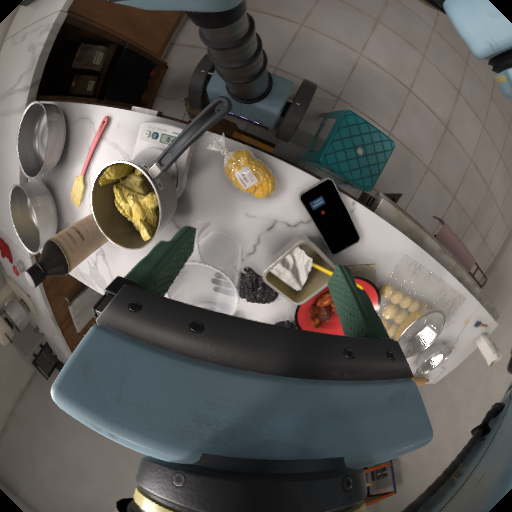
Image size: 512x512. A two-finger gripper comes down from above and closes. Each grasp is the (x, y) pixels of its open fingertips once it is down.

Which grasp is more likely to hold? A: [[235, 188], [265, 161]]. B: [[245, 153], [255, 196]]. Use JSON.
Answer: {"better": "A", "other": "finger_hits_object"}

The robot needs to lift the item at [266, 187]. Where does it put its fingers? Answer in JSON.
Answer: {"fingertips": [[237, 192], [265, 158]]}

